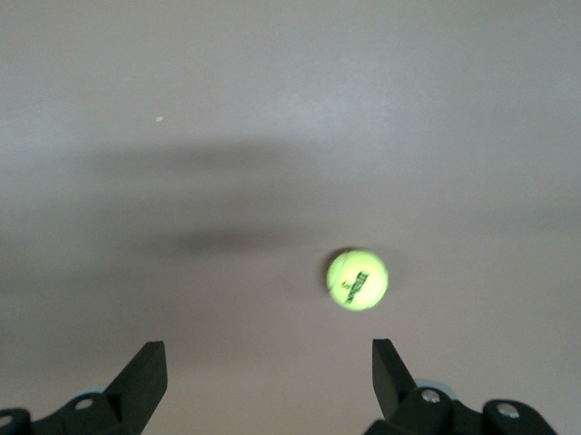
| the ball located at [357, 279] z distance from camera (centimeters) | 38.0 |
| the surface at [309, 150] camera depth (centimeters) | 40.5 |
| farther target (the surface at [549, 355], the surface at [441, 410]) | surface at [549, 355] |
| the surface at [167, 141] camera range (centimeters) | 39.6 |
| est. distance the ball located at [357, 279] to the surface at [223, 343] (centimeters) | 20.3 |
